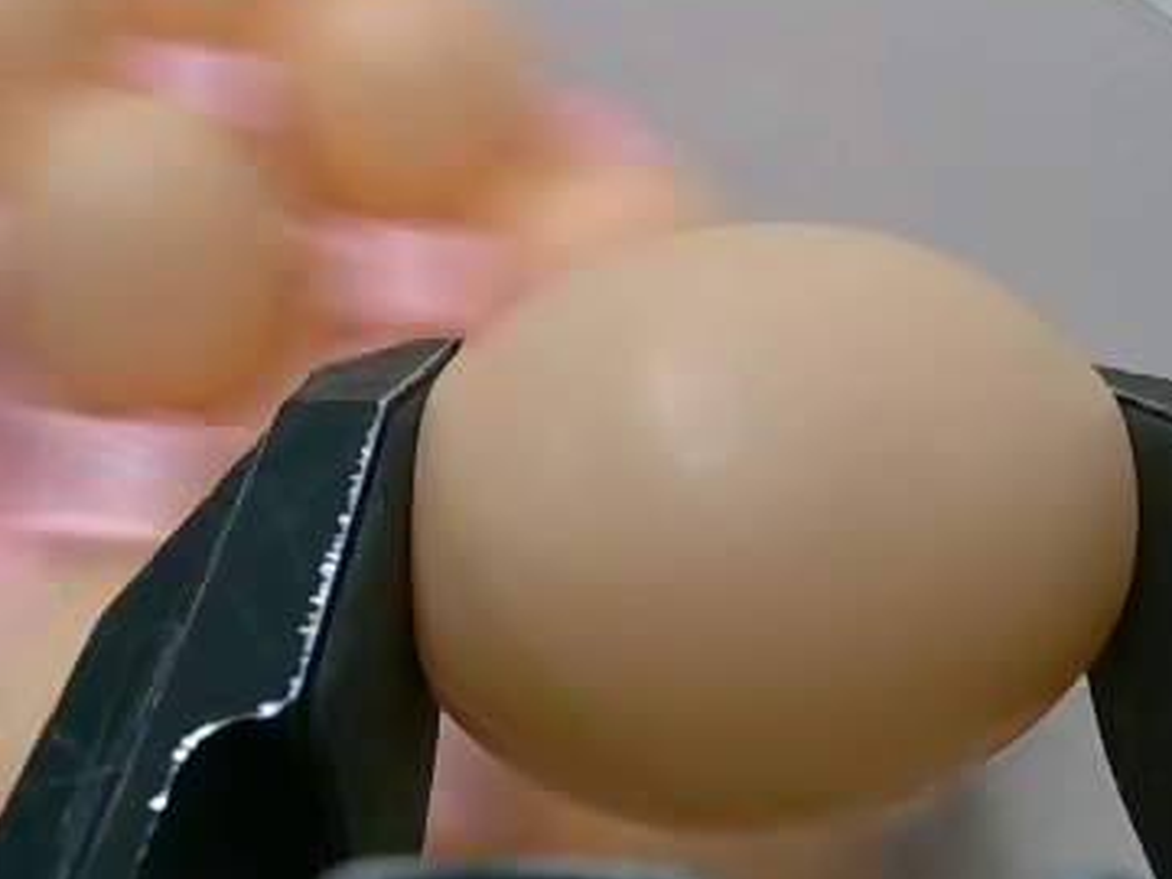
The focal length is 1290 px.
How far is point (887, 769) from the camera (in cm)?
7.4
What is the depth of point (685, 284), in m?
0.08
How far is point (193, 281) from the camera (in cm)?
15.9
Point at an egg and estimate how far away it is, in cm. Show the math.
Pixel: (769, 512)
Endpoints: (415, 529), (1134, 529)
Apparent span = 1134 - 415 = 719 px
Physical span ~ 4.4 cm
Distance from the camera = focal length * physical span / apparent span = 1290 * 4.4 / 719 = 7.9 cm
